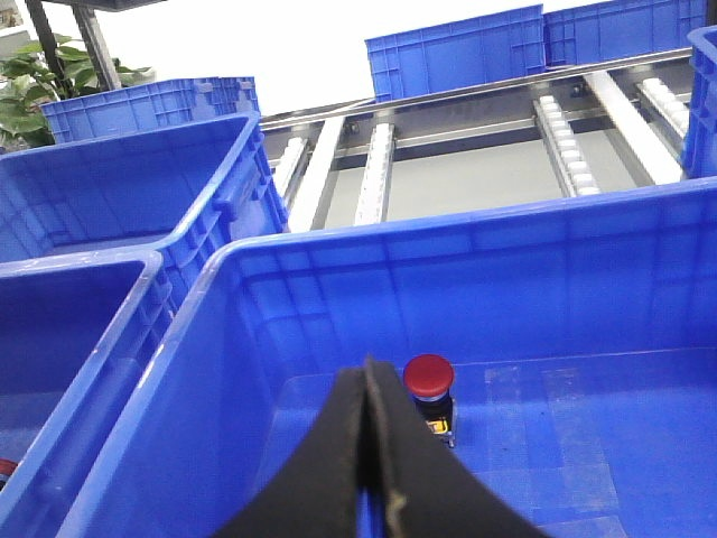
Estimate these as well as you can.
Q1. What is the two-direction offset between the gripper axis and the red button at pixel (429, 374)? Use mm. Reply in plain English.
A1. Move 52 mm right and 161 mm down.

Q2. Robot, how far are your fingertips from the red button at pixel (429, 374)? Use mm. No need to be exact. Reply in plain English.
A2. Distance from the fingertips to the red button at pixel (429, 374): 314 mm.

